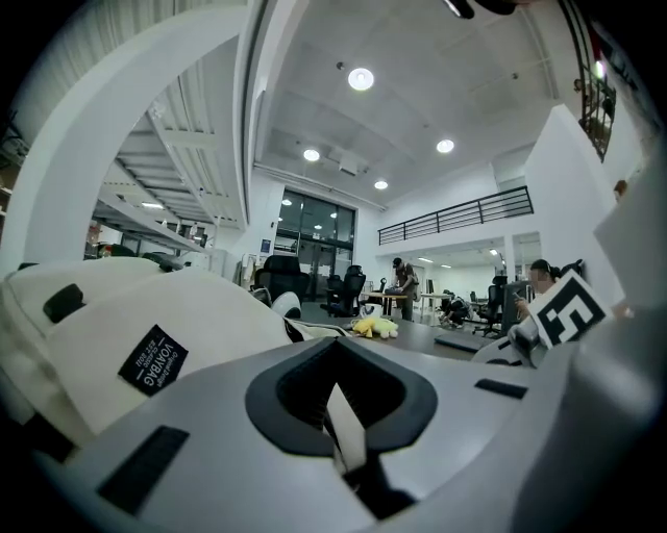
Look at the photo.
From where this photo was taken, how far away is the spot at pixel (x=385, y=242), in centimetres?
682.5 cm, roughly.
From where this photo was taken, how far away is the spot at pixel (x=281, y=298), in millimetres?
Looks like 934 mm.
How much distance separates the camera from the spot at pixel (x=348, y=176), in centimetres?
611.6 cm.
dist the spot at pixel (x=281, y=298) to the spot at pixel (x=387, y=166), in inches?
Estimated: 253.9 in.
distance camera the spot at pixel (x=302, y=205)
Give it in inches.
About 240.2 in.
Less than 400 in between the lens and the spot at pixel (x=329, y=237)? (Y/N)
Y
